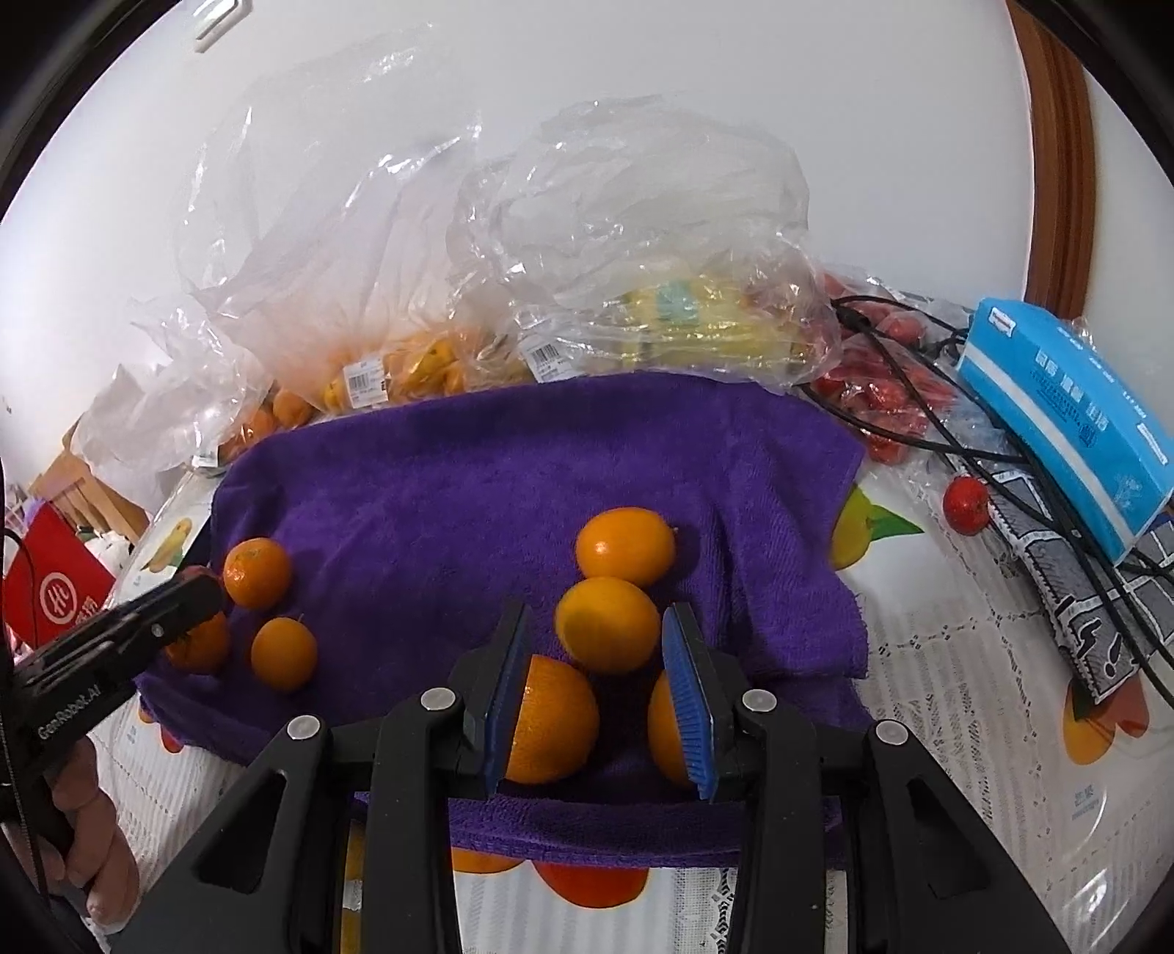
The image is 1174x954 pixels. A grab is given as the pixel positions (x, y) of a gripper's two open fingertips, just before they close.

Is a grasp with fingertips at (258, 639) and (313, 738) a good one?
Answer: Yes

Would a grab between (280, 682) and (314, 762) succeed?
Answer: No

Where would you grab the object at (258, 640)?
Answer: [[272, 727], [324, 607]]

